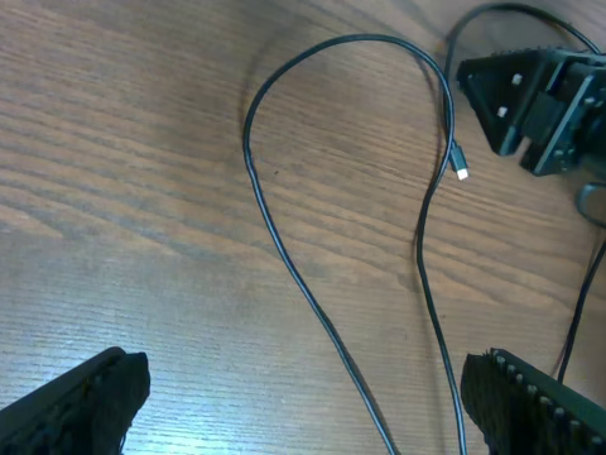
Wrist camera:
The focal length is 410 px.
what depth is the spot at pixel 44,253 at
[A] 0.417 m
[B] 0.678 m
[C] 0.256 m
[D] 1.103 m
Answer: C
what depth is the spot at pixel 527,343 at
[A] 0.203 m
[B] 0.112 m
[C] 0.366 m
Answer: C
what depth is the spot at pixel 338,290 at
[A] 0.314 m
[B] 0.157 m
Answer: A
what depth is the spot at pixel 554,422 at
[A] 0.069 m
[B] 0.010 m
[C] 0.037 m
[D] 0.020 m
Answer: A
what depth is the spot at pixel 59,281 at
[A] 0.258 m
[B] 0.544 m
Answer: A
